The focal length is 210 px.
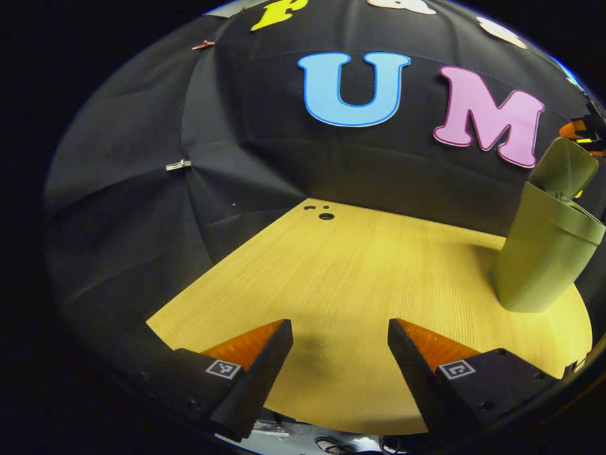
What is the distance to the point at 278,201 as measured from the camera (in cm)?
81.3

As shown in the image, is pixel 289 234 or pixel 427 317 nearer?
pixel 427 317

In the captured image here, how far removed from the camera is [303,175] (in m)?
0.719

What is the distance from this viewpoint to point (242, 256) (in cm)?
49.5

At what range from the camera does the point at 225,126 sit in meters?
0.655

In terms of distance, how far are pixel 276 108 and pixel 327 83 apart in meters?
0.197

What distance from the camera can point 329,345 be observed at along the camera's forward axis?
0.266 m

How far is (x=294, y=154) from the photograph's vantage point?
67.0 cm

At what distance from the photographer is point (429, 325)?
0.902 ft

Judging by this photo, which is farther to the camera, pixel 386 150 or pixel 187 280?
pixel 187 280

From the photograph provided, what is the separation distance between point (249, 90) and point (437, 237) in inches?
34.96

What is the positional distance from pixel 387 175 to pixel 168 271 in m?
0.903

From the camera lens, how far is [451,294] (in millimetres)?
333

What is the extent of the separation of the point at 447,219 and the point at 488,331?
465 mm

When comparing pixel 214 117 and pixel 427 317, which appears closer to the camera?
pixel 427 317

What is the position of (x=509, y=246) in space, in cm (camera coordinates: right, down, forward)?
(47.8, 4.6, 28.4)

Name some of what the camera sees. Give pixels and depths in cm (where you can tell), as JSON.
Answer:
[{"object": "wooden table", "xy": [361, 278], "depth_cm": 41.4}, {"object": "olive-green desktop bin", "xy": [538, 253]}]

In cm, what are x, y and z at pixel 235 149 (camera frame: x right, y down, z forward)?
(-27.6, -34.2, 71.0)
